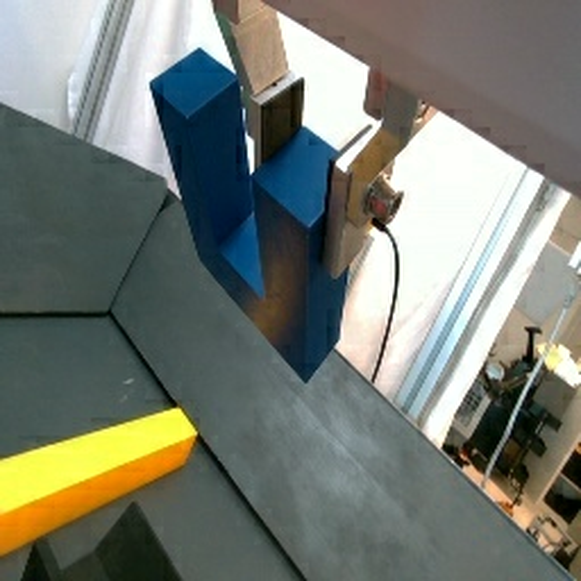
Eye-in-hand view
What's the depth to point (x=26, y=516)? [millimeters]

261 mm

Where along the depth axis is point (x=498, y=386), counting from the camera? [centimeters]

81 cm

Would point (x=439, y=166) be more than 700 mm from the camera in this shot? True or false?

false

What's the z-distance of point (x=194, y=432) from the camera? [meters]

0.41 m

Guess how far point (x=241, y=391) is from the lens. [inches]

19 in

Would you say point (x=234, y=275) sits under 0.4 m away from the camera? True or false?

true

